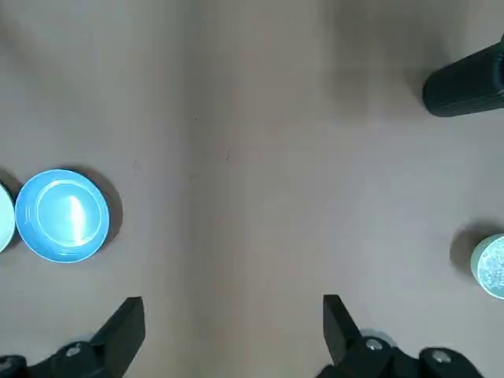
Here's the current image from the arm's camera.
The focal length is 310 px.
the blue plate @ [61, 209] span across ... 0.194 m
